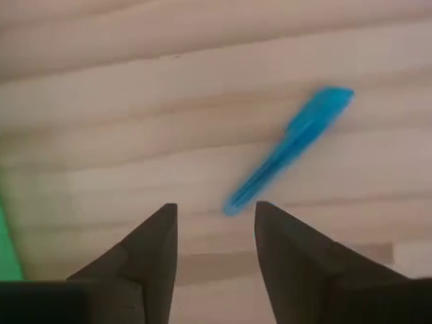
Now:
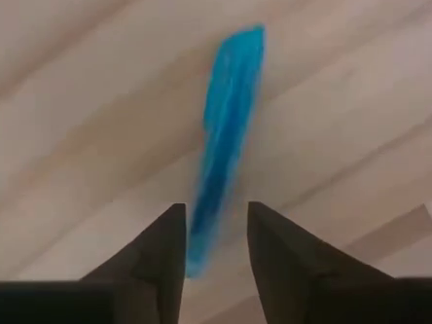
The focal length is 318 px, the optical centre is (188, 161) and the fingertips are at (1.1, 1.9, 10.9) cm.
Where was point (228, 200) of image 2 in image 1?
[277, 180]
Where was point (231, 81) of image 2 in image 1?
[316, 113]
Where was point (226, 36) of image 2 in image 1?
[326, 85]
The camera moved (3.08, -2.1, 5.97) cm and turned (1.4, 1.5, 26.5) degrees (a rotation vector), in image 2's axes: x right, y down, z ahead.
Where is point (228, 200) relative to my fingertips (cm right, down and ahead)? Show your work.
In image 1: (277, 180)
Lens distortion: small
Without the rotation = (277, 180) rotated by (-1.4, -1.5, -26.5) degrees = (269, 148)
Parallax in y = 148 - 200 = -52 px
Pixels from centre = 148 - 161 = -13 px
Depth = (focal length * move down - pixels from centre * move ahead) / parallax = (318 * (-2.1) - (-13) * 5.97) / (-52) = (-667.8 - (-77.61)) / (-52) = -590.19 / (-52) = 11.3 cm
Right of the camera = (x - centre x) * depth / focal length = (228 - 188) * 11.3 / 318 = 1.4 cm
Down from the camera = (y - centre y) * depth / focal length = (200 - 161) * 11.3 / 318 = 1.4 cm
From the fingertips = (right, down, depth) - fingertips = (1.4, 1.4, 11.3) - (1.1, 1.9, 10.9) = (0.3, -0.5, 0.4) cm
Between the fingers? maybe
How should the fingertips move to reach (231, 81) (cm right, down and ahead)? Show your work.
In image 1: (316, 113)
Lens distortion: small
Without the rotation = (316, 113) rotated by (-1.4, -1.5, -26.5) degrees = (274, 72)
Parallax in x = 274 - 231 = 43 px
Pixels from centre = 274 - 188 = 86 px
Depth = (focal length * move right - pixels from centre * move ahead) / parallax = (318 * 3.08 - 86 * 5.97) / 43 = (979.44 - 513.42) / 43 = 466.02 / 43 = 10.8 cm
Right of the camera = (x - centre x) * depth / focal length = (231 - 188) * 10.8 / 318 = 1.5 cm
Down from the camera = (y - centre y) * depth / focal length = (81 - 161) * 10.8 / 318 = -2.7 cm
From the fingertips = (right, down, depth) - fingertips = (1.5, -2.7, 10.8) - (1.1, 1.9, 10.9) = (0.4, -4.6, -0.1) cm
Between the fingers? no
